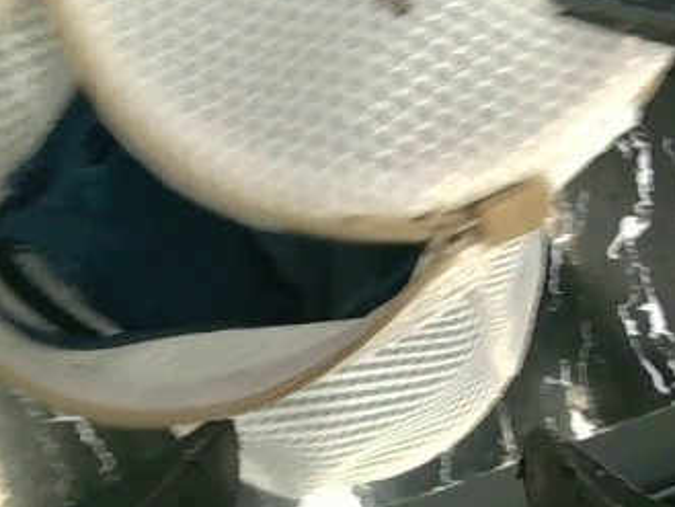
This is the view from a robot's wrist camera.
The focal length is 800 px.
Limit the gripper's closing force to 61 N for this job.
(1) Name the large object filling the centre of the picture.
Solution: A white mesh zippered bag.
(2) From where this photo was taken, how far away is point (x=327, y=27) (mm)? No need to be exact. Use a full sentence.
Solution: Relative to the camera, point (x=327, y=27) sits at a depth of 172 mm.
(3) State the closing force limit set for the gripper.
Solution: The closing force limit is 61 N.
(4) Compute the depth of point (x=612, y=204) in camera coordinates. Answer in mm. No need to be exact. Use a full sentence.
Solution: Point (x=612, y=204) has a depth from the camera of 328 mm.
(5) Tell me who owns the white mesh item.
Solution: Can't tell from the photo.
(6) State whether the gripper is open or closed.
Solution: The gripper is open, with its two fingers spread apart.
